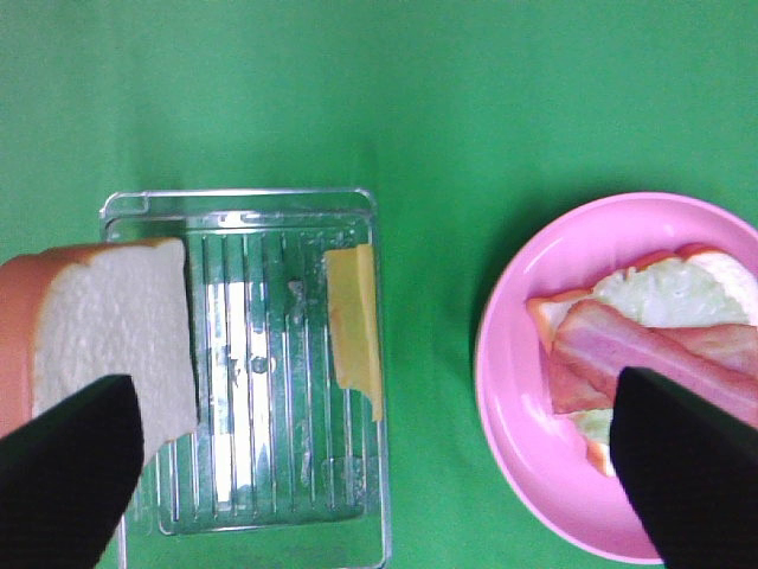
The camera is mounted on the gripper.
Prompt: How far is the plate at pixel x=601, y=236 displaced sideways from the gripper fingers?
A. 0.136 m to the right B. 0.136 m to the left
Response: A.

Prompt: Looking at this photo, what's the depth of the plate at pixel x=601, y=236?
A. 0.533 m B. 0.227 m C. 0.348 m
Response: C.

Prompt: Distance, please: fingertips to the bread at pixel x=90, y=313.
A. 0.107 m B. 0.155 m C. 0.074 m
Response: B.

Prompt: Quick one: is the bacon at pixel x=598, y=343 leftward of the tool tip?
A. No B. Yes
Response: A.

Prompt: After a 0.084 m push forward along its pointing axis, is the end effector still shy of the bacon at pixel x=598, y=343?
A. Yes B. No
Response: A.

